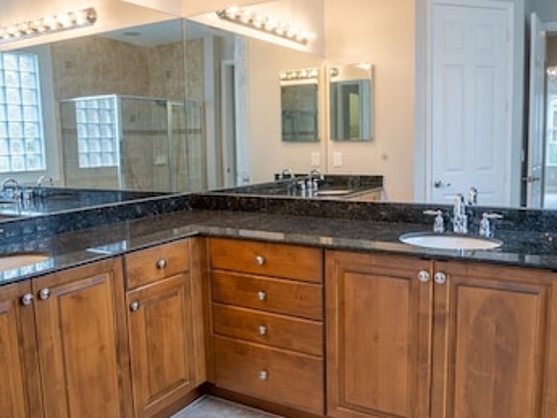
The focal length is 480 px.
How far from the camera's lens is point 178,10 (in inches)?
124

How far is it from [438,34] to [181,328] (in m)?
1.89

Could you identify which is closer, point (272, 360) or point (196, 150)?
point (272, 360)

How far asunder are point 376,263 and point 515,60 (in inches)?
46.3

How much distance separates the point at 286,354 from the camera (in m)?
2.27

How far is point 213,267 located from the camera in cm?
243

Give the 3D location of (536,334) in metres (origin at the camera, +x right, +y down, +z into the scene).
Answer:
(0.92, 0.45, 1.66)

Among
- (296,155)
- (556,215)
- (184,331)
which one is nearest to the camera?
(556,215)

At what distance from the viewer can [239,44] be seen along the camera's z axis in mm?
2983

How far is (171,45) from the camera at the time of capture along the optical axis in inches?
120

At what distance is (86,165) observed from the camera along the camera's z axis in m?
2.63

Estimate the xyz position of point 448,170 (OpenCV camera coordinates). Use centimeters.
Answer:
(84, -19, 232)

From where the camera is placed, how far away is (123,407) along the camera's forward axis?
6.95ft

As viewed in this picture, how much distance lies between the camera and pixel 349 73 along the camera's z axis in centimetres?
255

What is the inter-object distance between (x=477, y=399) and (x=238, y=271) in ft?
3.84

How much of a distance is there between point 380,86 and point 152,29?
1.44 meters

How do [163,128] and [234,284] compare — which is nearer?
[234,284]

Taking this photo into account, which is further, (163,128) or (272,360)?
(163,128)

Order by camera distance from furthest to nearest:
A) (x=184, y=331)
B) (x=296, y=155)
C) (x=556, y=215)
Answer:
(x=296, y=155)
(x=184, y=331)
(x=556, y=215)

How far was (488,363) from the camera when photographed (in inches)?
69.4

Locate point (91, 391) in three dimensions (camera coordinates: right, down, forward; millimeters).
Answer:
(-717, 705, 1982)

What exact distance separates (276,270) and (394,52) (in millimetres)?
1249

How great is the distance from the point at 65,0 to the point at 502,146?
2290mm
